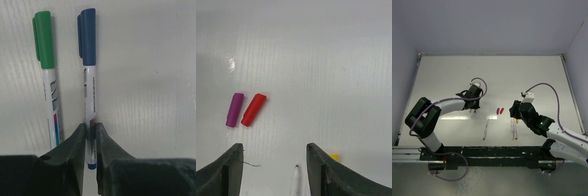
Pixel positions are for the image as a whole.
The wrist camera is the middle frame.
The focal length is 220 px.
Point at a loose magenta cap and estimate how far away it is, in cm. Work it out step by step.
Pixel: (234, 109)
Endpoints: (229, 126), (239, 92)
Size in the image = √((239 − 229)² + (126 − 92)²) = 35 px
Physical size ≈ 4.2 cm
Distance = focal length × physical size ÷ size in the image = 220 × 4.2 ÷ 35 = 26.4 cm
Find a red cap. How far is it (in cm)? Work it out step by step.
Pixel: (253, 109)
Endpoints: (243, 125), (262, 94)
Size in the image = √((262 − 243)² + (125 − 94)²) = 36 px
Physical size ≈ 4.2 cm
Distance = focal length × physical size ÷ size in the image = 220 × 4.2 ÷ 36 = 25.7 cm
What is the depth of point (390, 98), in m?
0.217
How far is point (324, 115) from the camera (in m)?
0.235
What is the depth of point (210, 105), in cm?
27.8
